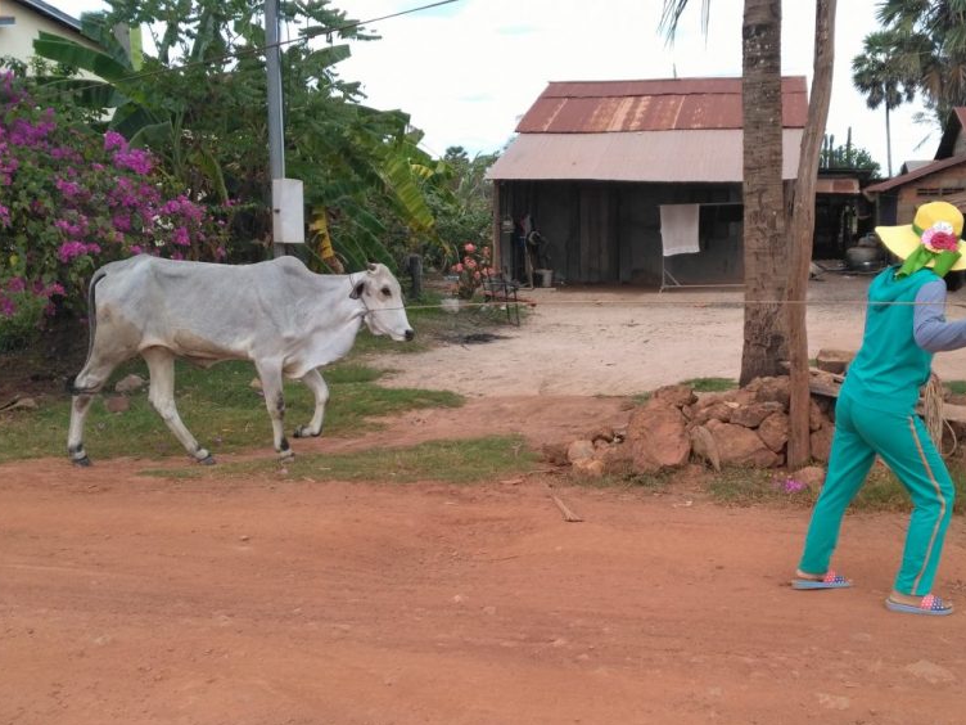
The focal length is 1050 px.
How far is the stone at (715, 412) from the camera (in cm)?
778.1
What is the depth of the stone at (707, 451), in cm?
748.8
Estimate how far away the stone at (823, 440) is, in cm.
742.2
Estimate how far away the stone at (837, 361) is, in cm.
853.9
